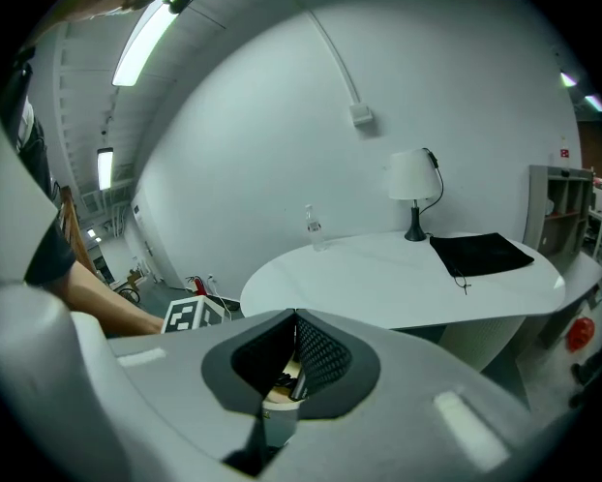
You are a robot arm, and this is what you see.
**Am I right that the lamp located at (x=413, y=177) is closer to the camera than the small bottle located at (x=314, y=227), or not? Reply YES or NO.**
YES.

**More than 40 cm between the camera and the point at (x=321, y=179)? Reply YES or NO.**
YES.

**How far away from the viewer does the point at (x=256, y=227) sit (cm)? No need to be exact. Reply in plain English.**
The range from the camera to the point at (x=256, y=227) is 96 cm.

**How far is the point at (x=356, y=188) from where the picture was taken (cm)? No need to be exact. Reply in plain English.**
The point at (x=356, y=188) sits 64 cm from the camera.

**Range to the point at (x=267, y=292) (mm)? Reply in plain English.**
The point at (x=267, y=292) is at a depth of 498 mm.

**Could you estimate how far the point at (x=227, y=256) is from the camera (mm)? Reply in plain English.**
The point at (x=227, y=256) sits 1223 mm from the camera.

